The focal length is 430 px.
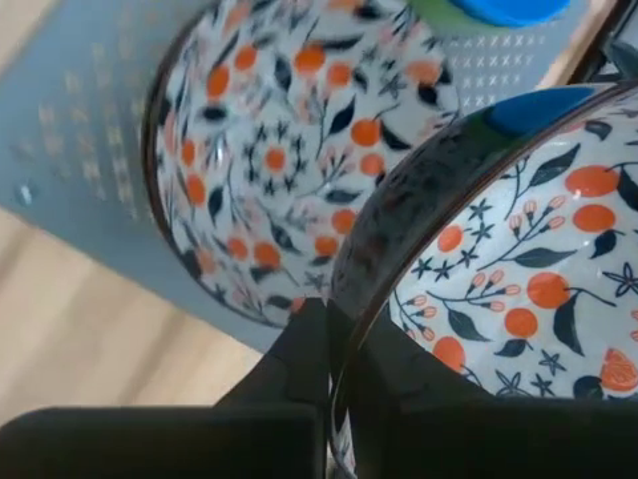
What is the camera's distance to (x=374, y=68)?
0.565ft

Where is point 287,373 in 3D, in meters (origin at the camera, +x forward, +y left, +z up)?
(0.066, 0.005, -0.021)

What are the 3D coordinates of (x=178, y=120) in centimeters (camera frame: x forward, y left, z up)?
(13.4, 4.4, 3.8)

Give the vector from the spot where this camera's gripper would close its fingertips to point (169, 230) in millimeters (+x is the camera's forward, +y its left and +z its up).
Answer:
(14, 47, 22)

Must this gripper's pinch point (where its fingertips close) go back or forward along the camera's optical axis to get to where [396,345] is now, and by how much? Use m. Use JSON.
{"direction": "back", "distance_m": 0.031}

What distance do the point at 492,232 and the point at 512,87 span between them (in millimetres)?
186

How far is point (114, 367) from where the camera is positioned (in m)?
0.340

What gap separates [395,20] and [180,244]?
0.108m

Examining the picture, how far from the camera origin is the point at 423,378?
6.7 cm

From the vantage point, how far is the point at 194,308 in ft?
0.676

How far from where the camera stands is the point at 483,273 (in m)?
0.154

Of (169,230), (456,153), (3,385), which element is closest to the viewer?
(456,153)

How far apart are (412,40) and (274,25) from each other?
51mm

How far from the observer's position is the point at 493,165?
0.259 feet

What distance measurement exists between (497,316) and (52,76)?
7.37 inches

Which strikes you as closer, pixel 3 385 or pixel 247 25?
pixel 247 25

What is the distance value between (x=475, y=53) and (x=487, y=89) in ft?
0.079

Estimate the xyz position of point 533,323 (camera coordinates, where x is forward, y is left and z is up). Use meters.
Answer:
(0.157, -0.076, -0.030)

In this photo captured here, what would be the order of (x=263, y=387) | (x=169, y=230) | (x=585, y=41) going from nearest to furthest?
(x=263, y=387)
(x=169, y=230)
(x=585, y=41)

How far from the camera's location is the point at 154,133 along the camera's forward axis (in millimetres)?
118

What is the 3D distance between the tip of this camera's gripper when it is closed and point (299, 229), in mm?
86

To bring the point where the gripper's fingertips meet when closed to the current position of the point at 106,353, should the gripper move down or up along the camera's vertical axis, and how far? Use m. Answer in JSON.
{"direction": "down", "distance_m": 0.072}

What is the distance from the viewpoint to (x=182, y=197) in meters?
0.144

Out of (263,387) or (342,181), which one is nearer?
(263,387)

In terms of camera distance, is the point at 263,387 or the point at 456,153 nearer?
the point at 263,387

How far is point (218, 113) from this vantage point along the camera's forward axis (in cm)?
16.5

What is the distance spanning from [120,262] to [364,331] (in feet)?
0.459
